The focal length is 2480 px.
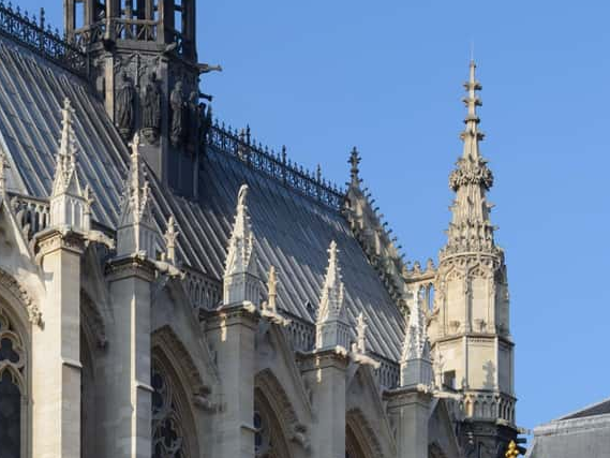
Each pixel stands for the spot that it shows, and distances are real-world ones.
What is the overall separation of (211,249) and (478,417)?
11919 millimetres

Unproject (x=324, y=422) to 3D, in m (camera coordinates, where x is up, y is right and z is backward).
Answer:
(-5.36, 0.54, -68.99)

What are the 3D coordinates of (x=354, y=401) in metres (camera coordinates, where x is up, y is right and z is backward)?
(-4.96, 1.42, -71.37)

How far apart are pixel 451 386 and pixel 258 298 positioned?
500 inches

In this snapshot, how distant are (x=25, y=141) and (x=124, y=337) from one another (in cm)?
750

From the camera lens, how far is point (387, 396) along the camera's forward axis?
73316 millimetres

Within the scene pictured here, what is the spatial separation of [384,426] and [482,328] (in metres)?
7.75

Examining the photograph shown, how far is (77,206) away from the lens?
60368 millimetres

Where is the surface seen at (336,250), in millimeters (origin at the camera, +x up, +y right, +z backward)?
(-644, 934, -74629)

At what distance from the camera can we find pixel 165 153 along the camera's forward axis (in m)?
71.4

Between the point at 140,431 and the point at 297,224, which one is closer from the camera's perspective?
the point at 140,431

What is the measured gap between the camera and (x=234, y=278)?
66.2 metres

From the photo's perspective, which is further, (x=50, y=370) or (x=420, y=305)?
(x=420, y=305)

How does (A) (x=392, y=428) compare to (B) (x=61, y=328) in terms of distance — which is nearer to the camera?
(B) (x=61, y=328)

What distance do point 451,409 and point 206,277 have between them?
1317 centimetres

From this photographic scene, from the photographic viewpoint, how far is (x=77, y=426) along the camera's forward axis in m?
58.0

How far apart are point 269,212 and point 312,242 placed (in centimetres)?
196

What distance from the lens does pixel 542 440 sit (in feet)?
202

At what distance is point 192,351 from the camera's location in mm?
64195

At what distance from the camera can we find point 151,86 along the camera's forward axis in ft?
235

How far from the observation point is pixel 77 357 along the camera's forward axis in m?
59.0
